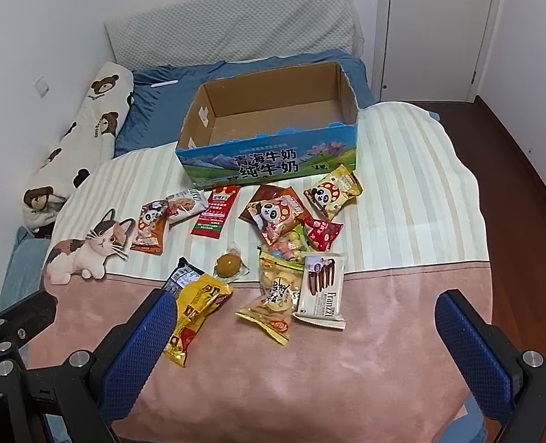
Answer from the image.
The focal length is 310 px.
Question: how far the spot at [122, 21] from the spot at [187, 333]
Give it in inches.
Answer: 75.0

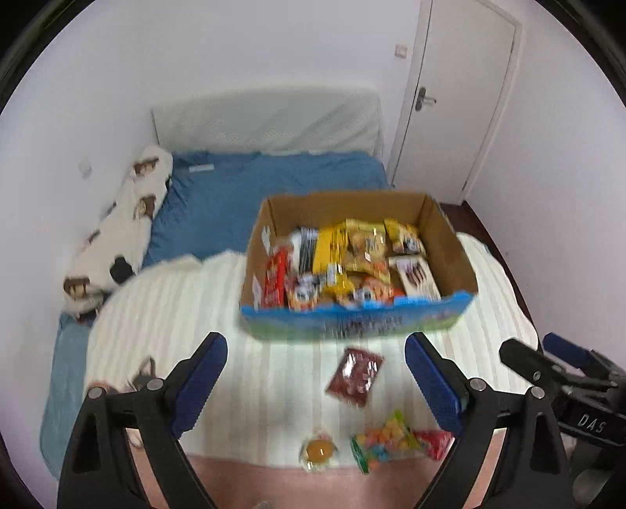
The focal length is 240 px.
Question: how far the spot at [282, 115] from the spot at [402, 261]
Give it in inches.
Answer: 52.5

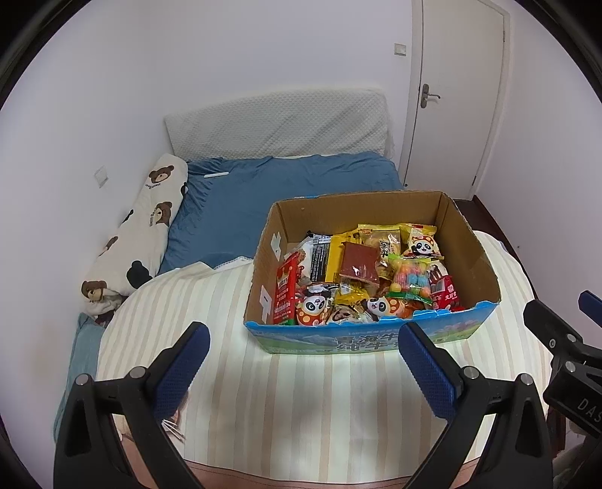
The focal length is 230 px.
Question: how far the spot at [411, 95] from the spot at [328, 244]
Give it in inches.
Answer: 57.4

